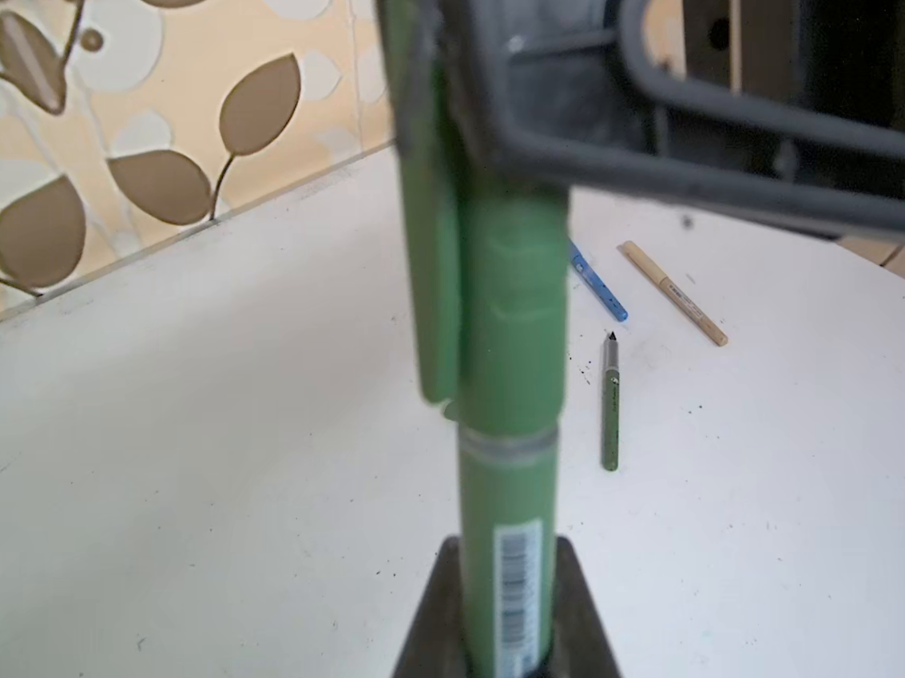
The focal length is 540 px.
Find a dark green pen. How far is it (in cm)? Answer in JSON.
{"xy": [613, 358], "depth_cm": 45.5}
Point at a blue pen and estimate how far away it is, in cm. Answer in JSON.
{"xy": [597, 282], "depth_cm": 51.6}
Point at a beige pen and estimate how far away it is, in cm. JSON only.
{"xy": [676, 295], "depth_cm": 51.2}
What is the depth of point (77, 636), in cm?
30.5
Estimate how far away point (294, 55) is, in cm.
57.1
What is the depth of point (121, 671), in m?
0.294
